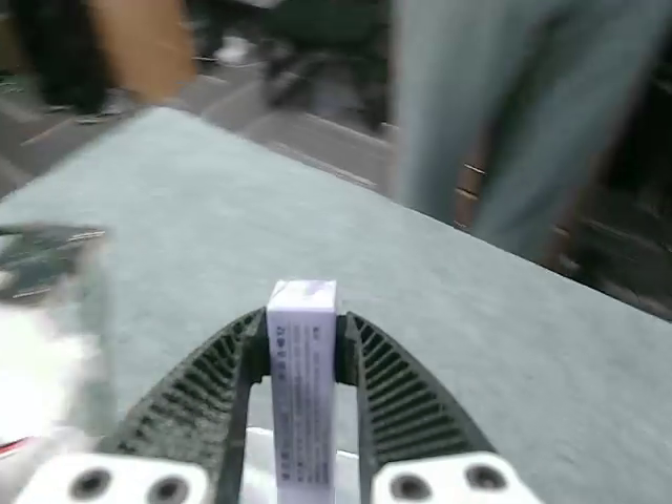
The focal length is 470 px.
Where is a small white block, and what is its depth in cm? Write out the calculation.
Position in the image: (302, 369)
Edges: (272, 392), (334, 392)
Size in pixels = 334 - 272 = 62 px
Actual size ≈ 1.7 cm
Depth = focal length · actual size / size in pixels = 470 · 1.7 / 62 = 12.9 cm
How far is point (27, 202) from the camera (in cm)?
58.7
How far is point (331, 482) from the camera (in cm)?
14.0
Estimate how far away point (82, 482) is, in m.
0.073
